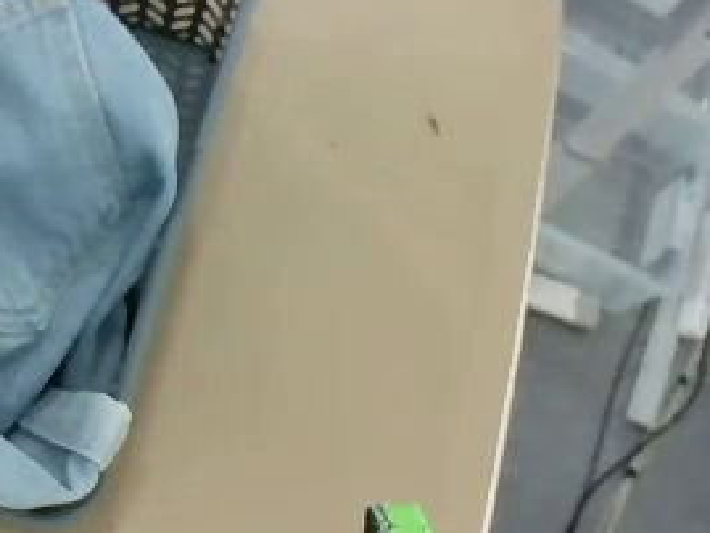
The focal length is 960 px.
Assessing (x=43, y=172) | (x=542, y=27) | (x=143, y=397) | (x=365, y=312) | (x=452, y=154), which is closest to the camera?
(x=43, y=172)

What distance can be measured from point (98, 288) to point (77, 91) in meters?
0.078

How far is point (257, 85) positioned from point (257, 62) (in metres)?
0.016

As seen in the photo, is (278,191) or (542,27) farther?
(542,27)

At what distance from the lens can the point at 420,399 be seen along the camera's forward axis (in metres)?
0.494

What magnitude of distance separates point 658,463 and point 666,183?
1.604 ft

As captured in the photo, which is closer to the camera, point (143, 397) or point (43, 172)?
point (43, 172)

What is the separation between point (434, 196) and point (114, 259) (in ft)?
0.730

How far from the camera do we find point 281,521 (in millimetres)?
456

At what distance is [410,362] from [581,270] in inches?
42.96

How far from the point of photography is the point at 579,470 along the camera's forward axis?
147.0 centimetres

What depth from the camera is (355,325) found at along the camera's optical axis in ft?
1.637

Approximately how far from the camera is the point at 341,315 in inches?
19.67

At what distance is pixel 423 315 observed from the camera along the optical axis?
0.511 m

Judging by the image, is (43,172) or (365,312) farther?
(365,312)

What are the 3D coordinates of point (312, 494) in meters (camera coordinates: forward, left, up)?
(0.463, 0.020, -0.112)

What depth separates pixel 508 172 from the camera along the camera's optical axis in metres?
0.557

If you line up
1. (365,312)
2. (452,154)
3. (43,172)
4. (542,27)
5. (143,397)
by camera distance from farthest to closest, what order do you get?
(542,27) → (452,154) → (365,312) → (143,397) → (43,172)

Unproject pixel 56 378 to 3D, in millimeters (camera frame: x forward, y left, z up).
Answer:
(376, 121, -45)

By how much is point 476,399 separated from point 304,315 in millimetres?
101

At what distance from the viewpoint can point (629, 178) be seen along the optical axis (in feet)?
5.434

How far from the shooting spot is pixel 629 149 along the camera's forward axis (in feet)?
5.336

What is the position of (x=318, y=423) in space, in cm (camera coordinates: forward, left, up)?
(47.6, 1.8, -7.8)
